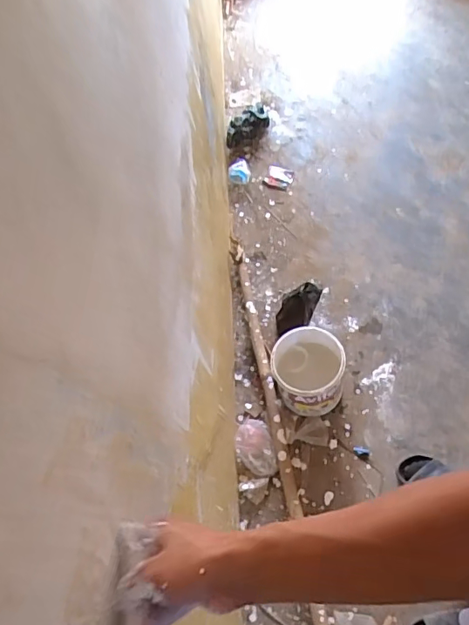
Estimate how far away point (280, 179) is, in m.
1.795
